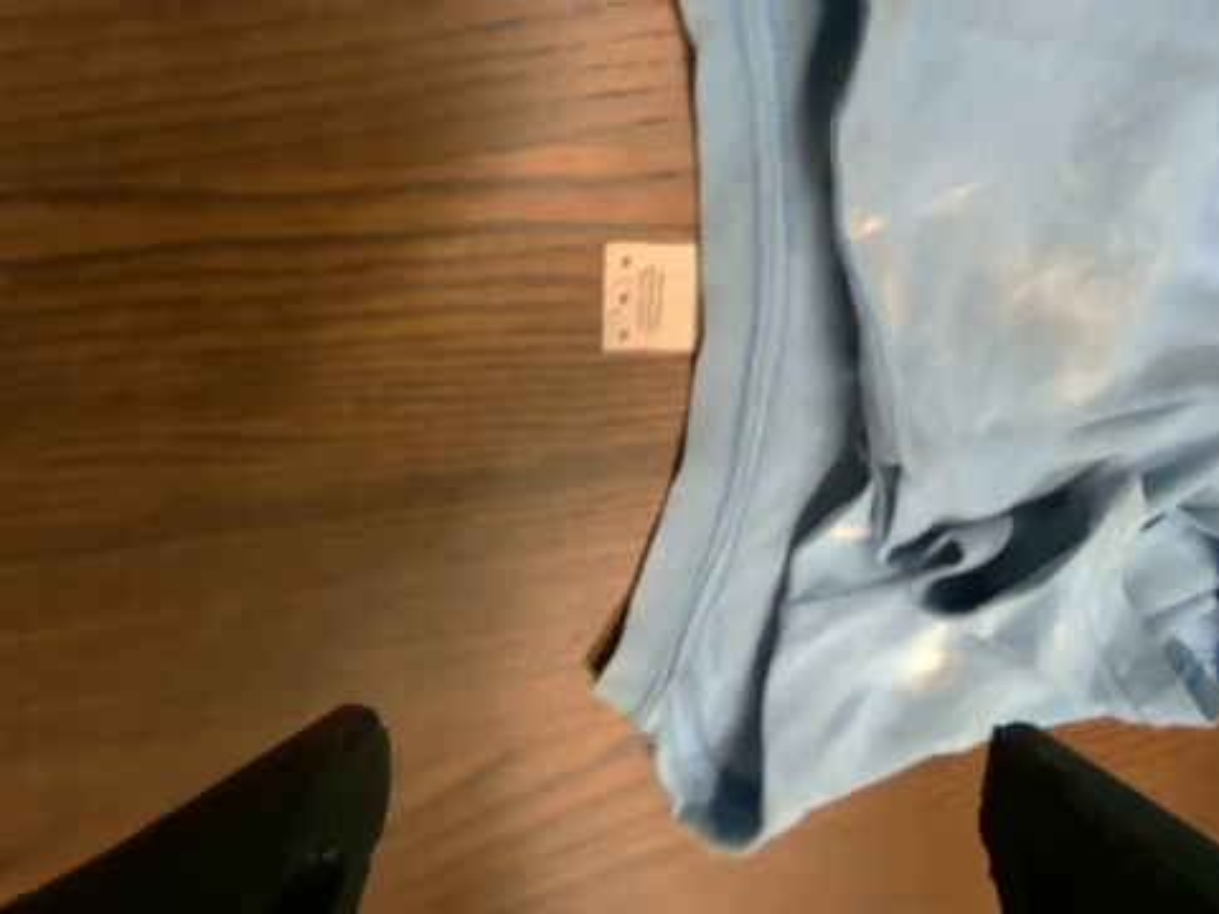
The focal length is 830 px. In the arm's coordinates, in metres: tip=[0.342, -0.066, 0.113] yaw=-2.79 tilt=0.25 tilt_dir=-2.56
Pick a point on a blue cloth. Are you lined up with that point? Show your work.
Blue cloth: at (1098, 379)
Spot straight below the gripper: (571, 406)
Error right in the image ~ 0.152 m
Error up in the image ~ -0.003 m
Image right, in the arm's axes = (cos(yaw), sin(yaw)) = (cos(-2.79), sin(-2.79)) = (-0.939, -0.344)
Image up, in the arm's axes = (-sin(yaw), cos(yaw)) = (0.344, -0.939)
Move = error right * image right + error up * image up = 0.152 * (-0.939, -0.344) + (-0.003) * (0.344, -0.939) = (-0.144, -0.049) m
New position = tip + move = (0.342, -0.066) + (-0.144, -0.049) = (0.198, -0.115) m
Distance to move = sqrt((-0.144)**2 + (-0.049)**2) = 0.152 m
Lined up (within 0.02 m)? 0.152 >= 0.02, so no
